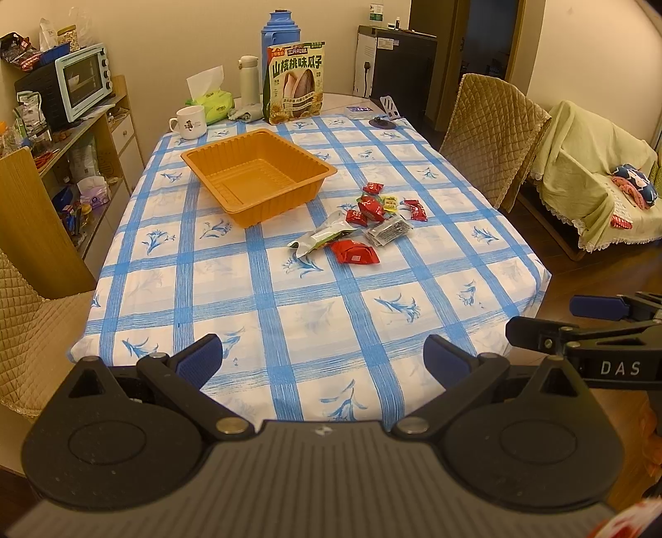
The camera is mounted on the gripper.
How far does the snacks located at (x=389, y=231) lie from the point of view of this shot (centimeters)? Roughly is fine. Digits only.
49
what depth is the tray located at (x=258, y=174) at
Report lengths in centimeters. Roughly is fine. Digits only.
64
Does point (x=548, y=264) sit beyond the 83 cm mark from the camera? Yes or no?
yes
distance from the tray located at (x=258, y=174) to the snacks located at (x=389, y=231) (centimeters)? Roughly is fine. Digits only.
32
